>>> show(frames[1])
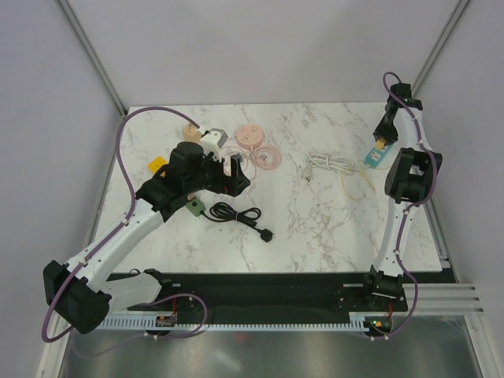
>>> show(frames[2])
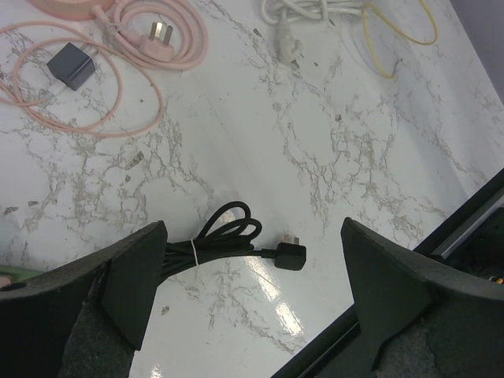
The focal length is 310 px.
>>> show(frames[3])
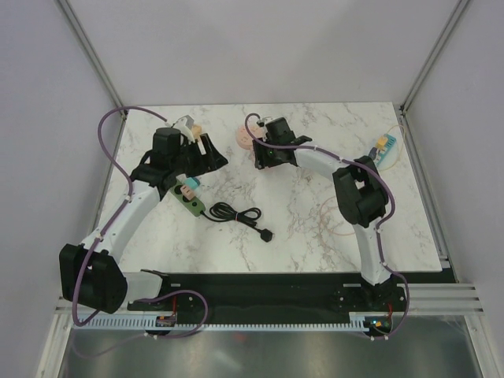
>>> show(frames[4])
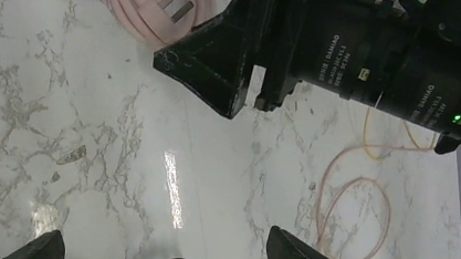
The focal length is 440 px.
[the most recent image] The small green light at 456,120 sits 23.6 cm from the camera.
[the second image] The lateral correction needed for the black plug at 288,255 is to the right.
